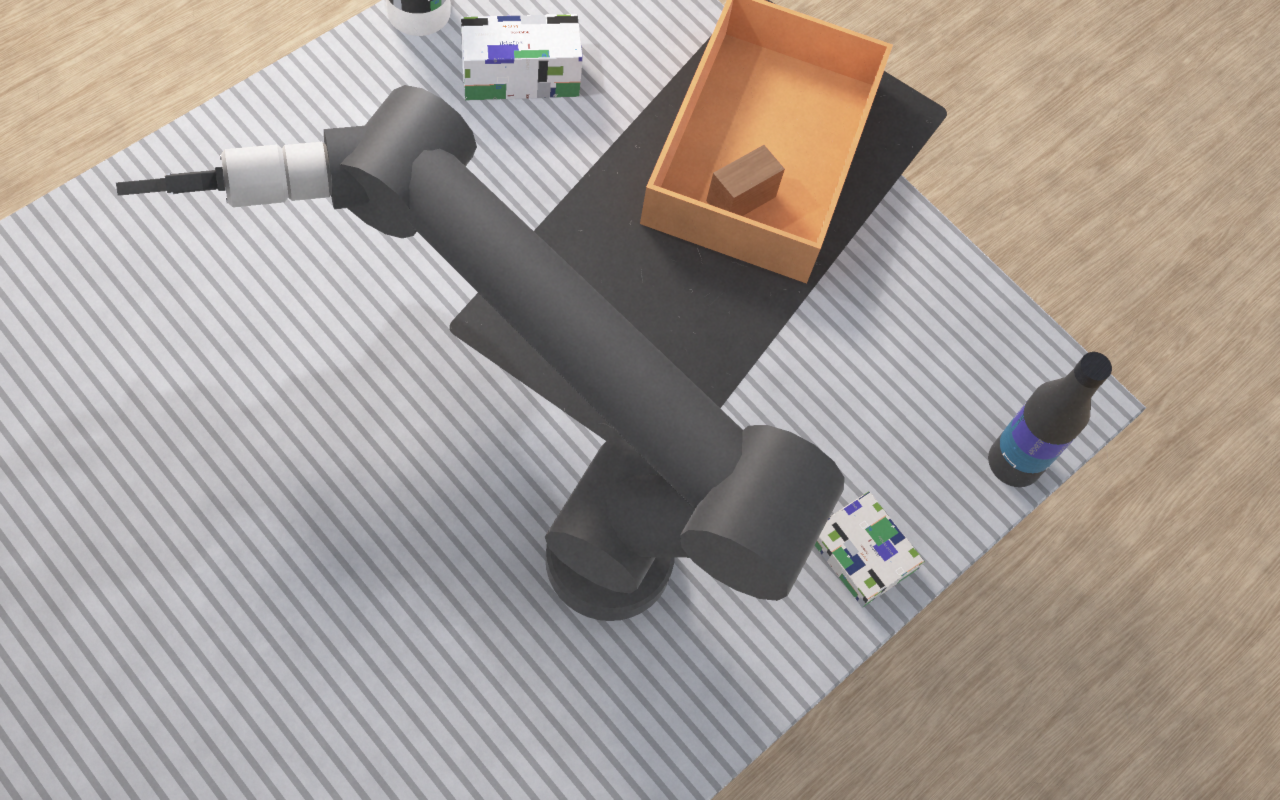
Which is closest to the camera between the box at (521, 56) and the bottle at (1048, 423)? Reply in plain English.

The bottle is closest.

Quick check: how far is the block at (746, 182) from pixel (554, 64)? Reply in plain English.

Just about 26 cm.

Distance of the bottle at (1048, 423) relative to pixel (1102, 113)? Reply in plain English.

Somewhere around 140 cm.

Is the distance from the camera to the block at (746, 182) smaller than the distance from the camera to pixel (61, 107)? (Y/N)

Y

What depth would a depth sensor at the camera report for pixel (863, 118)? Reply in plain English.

It's roughly 164 cm from the lens.

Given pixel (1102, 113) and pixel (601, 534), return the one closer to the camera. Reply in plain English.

Pixel (601, 534), by the look of it.

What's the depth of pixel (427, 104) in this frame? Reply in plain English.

I'd estimate 135 cm.

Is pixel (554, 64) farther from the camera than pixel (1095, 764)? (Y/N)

N

